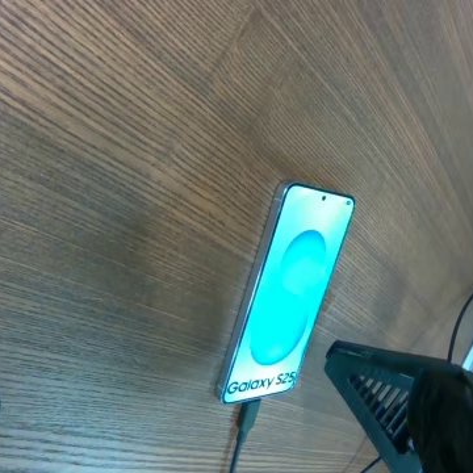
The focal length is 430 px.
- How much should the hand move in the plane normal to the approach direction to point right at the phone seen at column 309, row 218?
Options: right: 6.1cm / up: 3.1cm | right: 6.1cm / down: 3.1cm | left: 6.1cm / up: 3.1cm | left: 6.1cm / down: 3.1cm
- right: 6.1cm / down: 3.1cm
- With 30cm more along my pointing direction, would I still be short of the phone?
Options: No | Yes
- No
